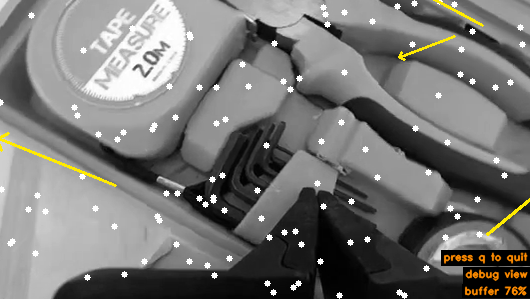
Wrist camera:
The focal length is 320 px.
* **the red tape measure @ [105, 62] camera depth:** 10.4 centimeters
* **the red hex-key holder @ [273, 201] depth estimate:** 10.1 centimeters
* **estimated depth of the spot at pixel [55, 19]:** 10.7 centimeters
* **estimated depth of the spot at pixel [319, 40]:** 11.7 centimeters
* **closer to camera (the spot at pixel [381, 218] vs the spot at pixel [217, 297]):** The spot at pixel [217, 297]
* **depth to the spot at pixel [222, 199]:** 10.5 centimeters
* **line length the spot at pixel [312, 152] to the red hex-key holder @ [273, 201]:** 2.2 centimeters
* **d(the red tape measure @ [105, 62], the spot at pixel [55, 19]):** 2.2 centimeters
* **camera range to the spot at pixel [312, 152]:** 11.0 centimeters
